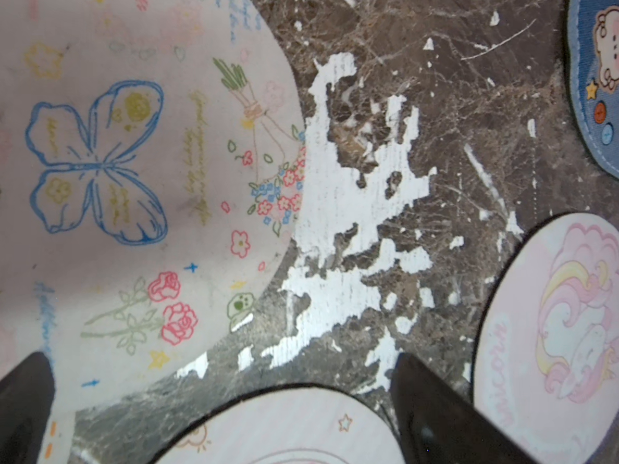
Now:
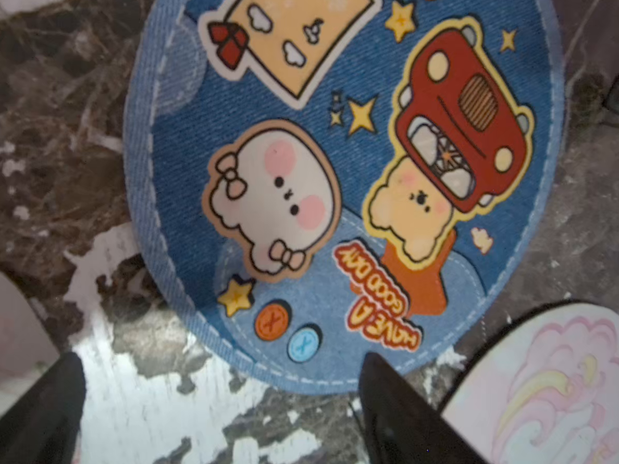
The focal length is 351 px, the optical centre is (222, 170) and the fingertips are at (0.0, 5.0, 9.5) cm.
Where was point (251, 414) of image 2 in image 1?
[396, 220]
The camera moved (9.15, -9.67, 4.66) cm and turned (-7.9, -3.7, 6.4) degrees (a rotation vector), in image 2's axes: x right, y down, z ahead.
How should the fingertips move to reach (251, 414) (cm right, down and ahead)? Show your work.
Same point in image 1: (396, 220)
Lens distortion: small
Corrected for the turn = (396, 220) rotated by (7.9, 3.7, -6.4) degrees = (426, 151)
Parallax in y = 151 - 414 = -263 px
Pixels from centre = 151 - 170 = -19 px
Depth = (focal length * move down - pixels from centre * move ahead) / parallax = (351 * (-9.67) - (-19) * 4.66) / (-263) = (-3394.17 - (-88.54)) / (-263) = -3305.63 / (-263) = 12.6 cm
Right of the camera ≈ 1.0 cm
Down from the camera ≈ 8.2 cm
Offset = (right, down, depth) - fingertips = (1.0, 8.2, 12.6) - (0.0, 5.0, 9.5) = (1.0, 3.2, 3.1) cm
Between the fingers? no
